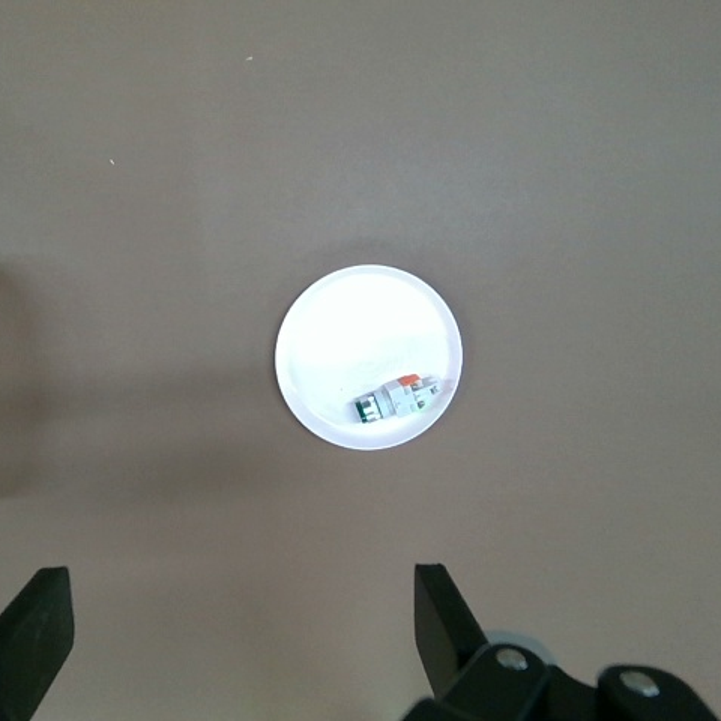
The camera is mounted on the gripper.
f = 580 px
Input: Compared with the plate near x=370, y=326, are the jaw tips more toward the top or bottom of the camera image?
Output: bottom
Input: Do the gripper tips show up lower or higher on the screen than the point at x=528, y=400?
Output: lower
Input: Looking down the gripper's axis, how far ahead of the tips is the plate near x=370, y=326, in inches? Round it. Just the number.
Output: 17
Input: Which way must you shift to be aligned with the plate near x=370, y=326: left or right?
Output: right
